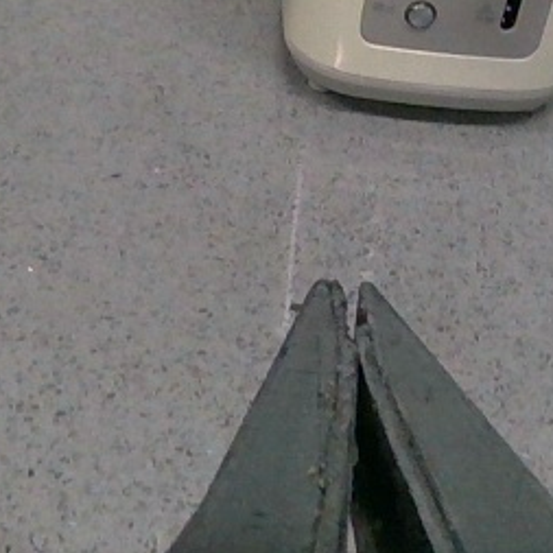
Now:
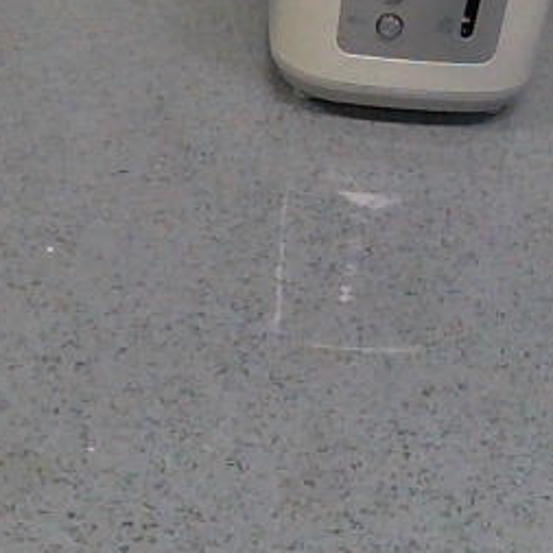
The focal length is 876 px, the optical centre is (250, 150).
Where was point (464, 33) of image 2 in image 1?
[505, 24]
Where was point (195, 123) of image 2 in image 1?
[199, 118]
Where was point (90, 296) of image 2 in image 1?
[75, 327]
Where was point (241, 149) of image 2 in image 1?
[250, 150]
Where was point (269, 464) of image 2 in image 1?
hidden
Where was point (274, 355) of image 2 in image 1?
hidden
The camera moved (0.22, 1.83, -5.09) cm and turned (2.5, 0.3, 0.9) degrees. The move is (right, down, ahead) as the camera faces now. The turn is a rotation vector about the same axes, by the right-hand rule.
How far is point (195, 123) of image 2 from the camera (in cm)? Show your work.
Match in image 1: (199, 118)
Lens distortion: small
Without the rotation = (199, 118) rotated by (-2.5, -0.3, -0.9) degrees = (194, 157)
Shift in y = 157 − 123 = 34 px
Pixels from centre = 157 − 150 = 7 px
Depth = (focal length × move down − pixels from centre × move ahead) / shift = (876 × 1.83 − 7 × (-5.09)) / 34 = (1603.08 − (-35.63)) / 34 = 1638.71 / 34 = 48.2 cm
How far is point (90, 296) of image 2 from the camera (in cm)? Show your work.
Match in image 1: (75, 327)
Lens distortion: small
Without the rotation = (75, 327) rotated by (-2.5, -0.3, -0.9) degrees = (72, 370)
Shift in y = 370 − 296 = 74 px
Pixels from centre = 370 − 150 = 220 px
Depth = (focal length × move down − pixels from centre × move ahead) / shift = (876 × 1.83 − 220 × (-5.09)) / 74 = (1603.08 − (-1119.8)) / 74 = 2722.88 / 74 = 36.8 cm
